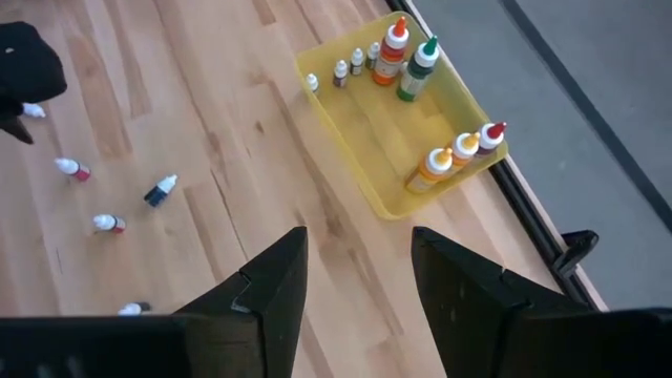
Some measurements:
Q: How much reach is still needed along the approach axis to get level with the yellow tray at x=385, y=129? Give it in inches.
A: ~15.9 inches
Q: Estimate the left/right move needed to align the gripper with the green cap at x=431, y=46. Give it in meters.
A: 0.110 meters right
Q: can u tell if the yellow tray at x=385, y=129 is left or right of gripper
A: Right
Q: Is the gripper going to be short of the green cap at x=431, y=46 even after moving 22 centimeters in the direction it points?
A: Yep
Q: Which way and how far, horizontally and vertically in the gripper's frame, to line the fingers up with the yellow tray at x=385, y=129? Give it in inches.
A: 2.6 inches right; 1.7 inches down
